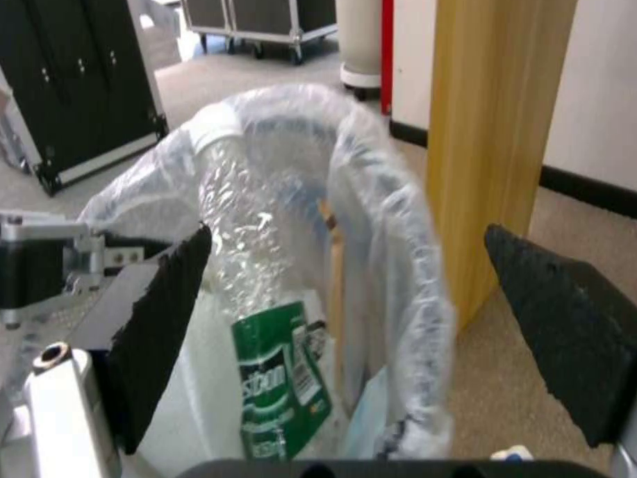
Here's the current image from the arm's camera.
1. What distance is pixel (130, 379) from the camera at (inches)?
2.8 inches
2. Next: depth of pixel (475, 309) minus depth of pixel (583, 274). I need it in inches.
19.2 inches
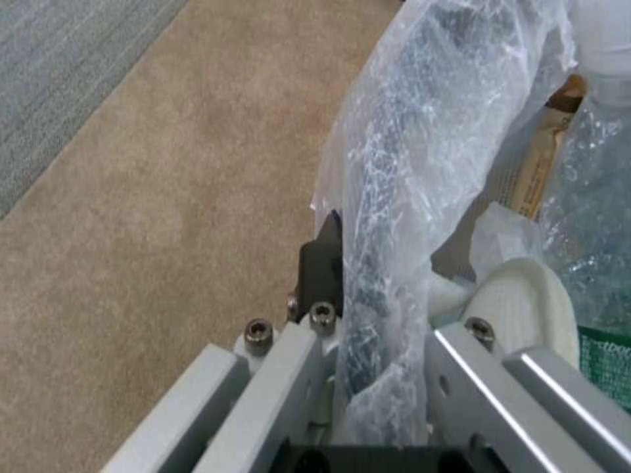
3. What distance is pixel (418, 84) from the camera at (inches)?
4.1 inches
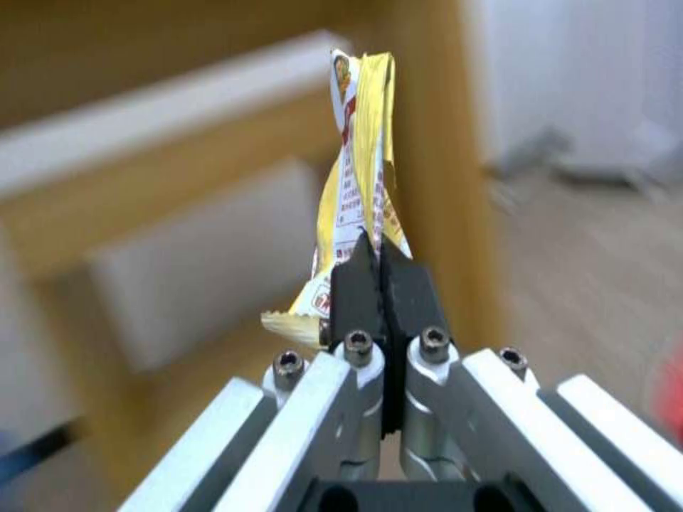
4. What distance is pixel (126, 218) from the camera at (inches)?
19.4 inches
